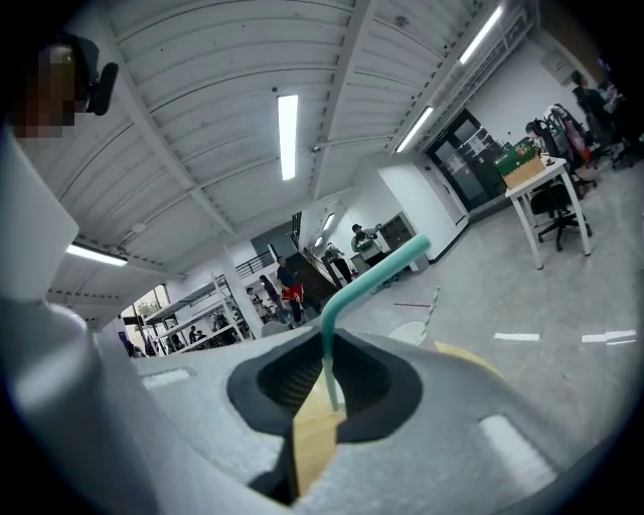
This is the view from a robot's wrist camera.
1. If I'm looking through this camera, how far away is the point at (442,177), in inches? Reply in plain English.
The camera sees the point at (442,177) at a depth of 150.0 in.
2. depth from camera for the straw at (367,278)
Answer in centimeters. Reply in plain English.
Seen from the camera, the straw at (367,278) lies at a depth of 8.2 cm.
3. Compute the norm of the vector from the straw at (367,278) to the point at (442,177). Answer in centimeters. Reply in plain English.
The distance separating the straw at (367,278) and the point at (442,177) is roughly 583.0 cm.
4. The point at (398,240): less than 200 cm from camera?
No
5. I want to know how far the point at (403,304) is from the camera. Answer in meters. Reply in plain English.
The point at (403,304) appears at a camera distance of 2.272 m.
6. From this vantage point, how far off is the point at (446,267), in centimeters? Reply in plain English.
Along the camera's viewing axis, the point at (446,267) is 242.2 cm out.
